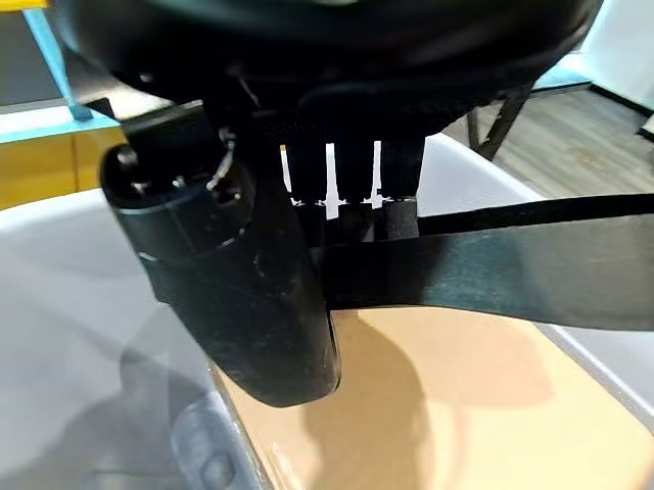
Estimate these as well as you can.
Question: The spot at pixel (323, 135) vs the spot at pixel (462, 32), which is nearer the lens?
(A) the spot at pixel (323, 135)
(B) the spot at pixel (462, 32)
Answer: B

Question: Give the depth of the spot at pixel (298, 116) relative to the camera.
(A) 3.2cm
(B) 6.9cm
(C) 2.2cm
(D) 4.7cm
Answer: B

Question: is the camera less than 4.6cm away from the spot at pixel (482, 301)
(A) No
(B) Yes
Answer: A

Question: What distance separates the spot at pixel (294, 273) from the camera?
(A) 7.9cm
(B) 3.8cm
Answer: A

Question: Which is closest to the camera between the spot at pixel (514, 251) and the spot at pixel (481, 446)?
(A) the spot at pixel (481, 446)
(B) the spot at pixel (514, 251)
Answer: B

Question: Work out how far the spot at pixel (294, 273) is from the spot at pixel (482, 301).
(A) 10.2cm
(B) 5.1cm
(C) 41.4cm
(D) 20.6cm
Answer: B

